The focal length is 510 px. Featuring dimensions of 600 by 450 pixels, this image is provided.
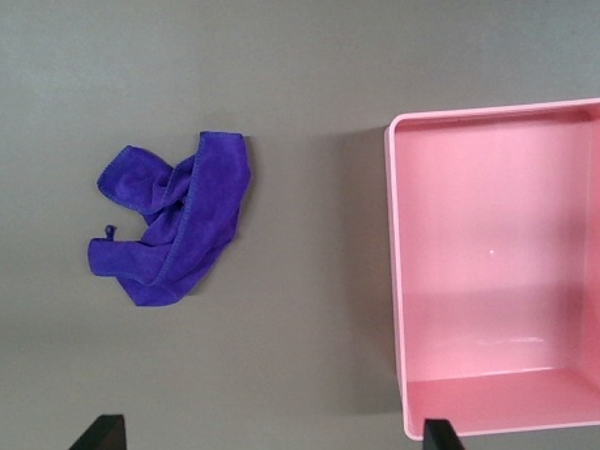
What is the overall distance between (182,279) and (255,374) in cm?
14.9

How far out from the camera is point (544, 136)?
534 mm

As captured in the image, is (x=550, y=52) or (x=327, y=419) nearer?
(x=550, y=52)

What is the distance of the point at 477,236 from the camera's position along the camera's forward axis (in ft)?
1.82

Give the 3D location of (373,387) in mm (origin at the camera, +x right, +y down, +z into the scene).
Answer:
(88, 196, 598)

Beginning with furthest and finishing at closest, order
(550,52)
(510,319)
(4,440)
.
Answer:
(4,440) > (510,319) > (550,52)

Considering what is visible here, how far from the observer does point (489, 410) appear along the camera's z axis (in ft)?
1.72

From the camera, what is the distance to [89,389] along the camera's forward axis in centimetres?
60.6

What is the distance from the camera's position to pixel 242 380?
0.60 m

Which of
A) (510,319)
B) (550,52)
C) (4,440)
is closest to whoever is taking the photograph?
(550,52)

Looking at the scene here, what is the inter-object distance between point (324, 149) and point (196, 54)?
0.16m

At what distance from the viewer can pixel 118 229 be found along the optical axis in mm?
566

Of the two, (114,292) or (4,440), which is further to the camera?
(4,440)

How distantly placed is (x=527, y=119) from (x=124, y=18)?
1.404 feet

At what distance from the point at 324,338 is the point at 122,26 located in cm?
39.8

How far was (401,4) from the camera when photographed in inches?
20.16

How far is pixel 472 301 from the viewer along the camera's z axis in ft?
1.87

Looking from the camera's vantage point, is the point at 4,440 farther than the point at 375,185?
Yes

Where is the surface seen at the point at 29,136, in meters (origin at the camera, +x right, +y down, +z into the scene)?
(-0.288, -0.094, 0.546)

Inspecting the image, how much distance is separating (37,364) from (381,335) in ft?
1.34

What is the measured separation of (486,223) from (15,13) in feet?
1.76

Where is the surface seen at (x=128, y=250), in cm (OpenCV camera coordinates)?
(-18.2, 2.8, 54.2)

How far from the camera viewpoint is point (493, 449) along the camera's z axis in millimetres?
612
